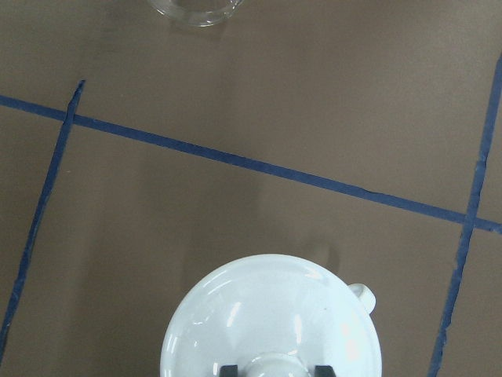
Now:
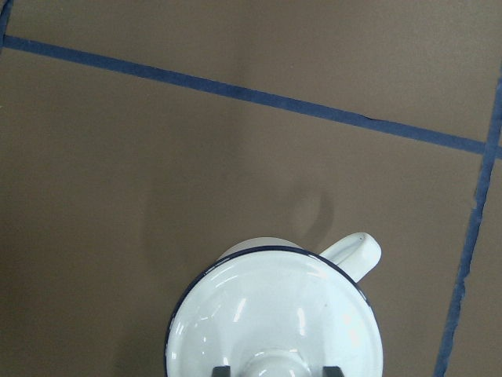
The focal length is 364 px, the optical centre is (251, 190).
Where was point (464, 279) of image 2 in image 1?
[446, 328]
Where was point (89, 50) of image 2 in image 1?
[142, 129]
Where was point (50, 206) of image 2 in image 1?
[105, 254]
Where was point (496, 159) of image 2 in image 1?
[474, 229]
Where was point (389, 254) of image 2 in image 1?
[383, 305]
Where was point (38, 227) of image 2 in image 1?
[94, 271]
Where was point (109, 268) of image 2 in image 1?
[150, 307]
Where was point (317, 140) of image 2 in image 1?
[324, 207]
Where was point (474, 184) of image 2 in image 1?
[456, 249]
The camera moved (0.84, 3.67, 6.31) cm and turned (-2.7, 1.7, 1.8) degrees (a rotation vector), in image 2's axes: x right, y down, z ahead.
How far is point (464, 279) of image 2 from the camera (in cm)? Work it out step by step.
Match in image 1: (446, 328)
Lens distortion: small
With the camera's turn undone = (446, 328) rotated by (2.7, -1.7, -1.8) degrees = (433, 301)
Parallax in x = 433 - 464 = -31 px
Pixels from centre = 433 - 251 = 182 px
Depth = (focal length * move right - pixels from centre * move ahead) / parallax = (364 * 0.84 - 182 * 6.31) / (-31) = (305.76 - 1148.42) / (-31) = -842.66 / (-31) = 27.2 cm
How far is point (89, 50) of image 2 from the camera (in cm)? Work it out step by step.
Match in image 1: (142, 129)
Lens distortion: small
With the camera's turn undone = (142, 129) rotated by (2.7, -1.7, -1.8) degrees = (127, 114)
Parallax in y = 114 - 50 = 64 px
Pixels from centre = 114 - 190 = -76 px
Depth = (focal length * move down - pixels from centre * move ahead) / parallax = (364 * 3.67 - (-76) * 6.31) / 64 = (1335.88 - (-479.56)) / 64 = 1815.44 / 64 = 28.4 cm
